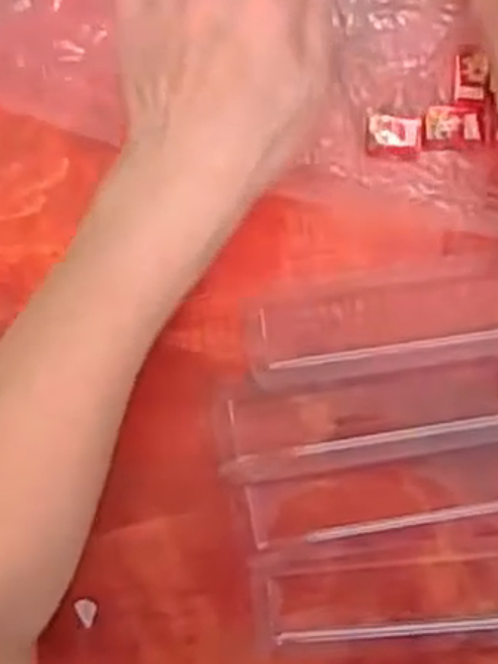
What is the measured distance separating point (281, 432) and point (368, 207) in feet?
0.369

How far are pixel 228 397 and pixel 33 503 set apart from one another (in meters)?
0.118

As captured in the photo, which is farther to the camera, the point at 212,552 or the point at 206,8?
the point at 212,552

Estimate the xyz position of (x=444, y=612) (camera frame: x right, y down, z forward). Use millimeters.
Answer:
(89, 128, 442)

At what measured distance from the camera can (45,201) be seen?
469 millimetres

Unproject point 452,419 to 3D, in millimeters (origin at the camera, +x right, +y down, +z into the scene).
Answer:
(93, 40, 443)

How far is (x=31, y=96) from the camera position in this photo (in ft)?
1.525

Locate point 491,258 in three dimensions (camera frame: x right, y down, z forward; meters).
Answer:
(0.113, -0.034, 0.449)

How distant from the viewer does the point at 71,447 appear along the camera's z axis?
0.366 m

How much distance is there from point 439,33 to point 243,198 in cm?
15.0

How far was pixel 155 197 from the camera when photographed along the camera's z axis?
0.374 metres

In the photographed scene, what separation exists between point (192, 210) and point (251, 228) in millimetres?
84

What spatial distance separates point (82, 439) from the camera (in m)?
0.368

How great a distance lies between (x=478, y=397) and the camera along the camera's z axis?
1.444 ft

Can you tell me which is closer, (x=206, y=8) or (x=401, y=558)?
(x=206, y=8)

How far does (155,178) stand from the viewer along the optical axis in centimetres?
37.5

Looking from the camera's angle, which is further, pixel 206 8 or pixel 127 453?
pixel 127 453

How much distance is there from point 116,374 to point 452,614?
0.634ft

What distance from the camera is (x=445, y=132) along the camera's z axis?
0.450 metres

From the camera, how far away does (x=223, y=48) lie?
374 millimetres

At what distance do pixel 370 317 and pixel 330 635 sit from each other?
0.477 feet
